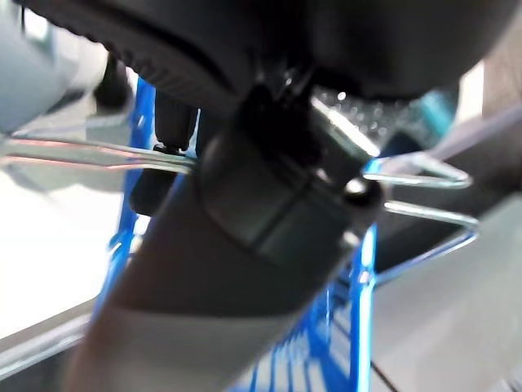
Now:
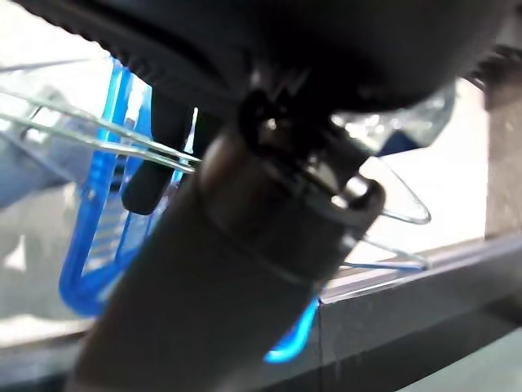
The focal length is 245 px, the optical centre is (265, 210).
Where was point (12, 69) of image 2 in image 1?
out of view
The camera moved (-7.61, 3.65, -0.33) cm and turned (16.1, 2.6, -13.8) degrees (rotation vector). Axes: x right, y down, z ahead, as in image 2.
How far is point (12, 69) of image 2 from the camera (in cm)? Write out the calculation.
In image 1: out of view, so can't triangulate
Depth by eye: about 37.1 cm
